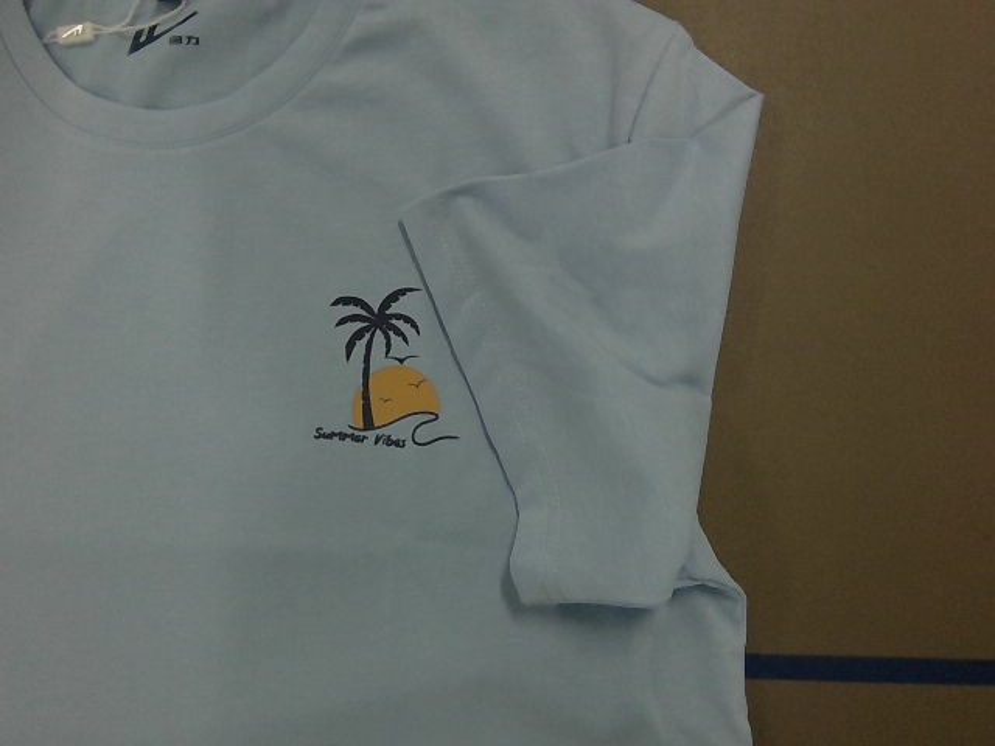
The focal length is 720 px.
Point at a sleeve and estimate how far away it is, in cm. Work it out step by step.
Location: (576, 278)
Opposite edges: (426, 288), (720, 332)
Apparent size = √((720 − 426)² + (332 − 288)²) = 297 px
Real size ≈ 12.5 cm
Depth = focal length × real size / apparent size = 720 × 12.5 / 297 = 30.3 cm
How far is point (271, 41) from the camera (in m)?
0.331
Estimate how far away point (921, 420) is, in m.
0.292
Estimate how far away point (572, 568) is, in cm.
28.2
